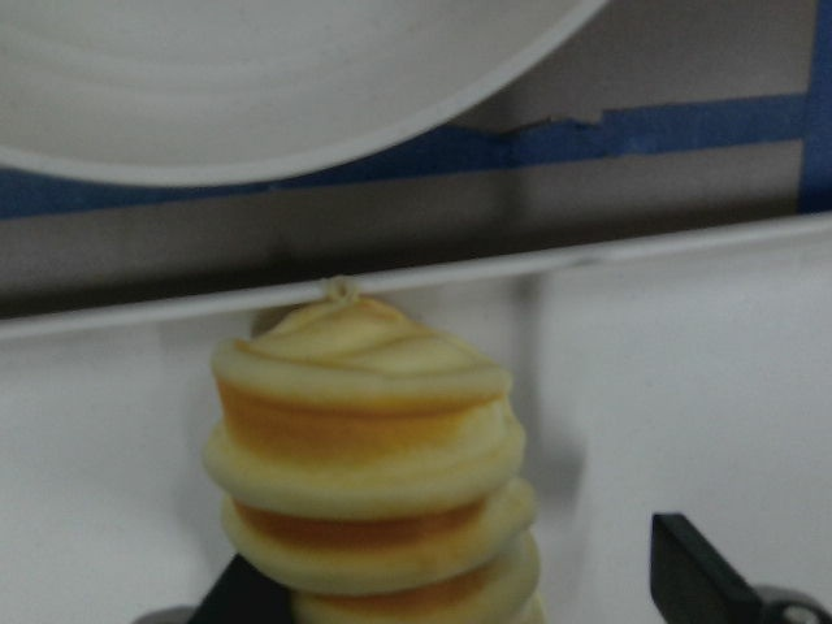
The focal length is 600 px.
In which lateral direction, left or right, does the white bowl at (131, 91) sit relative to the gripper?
left
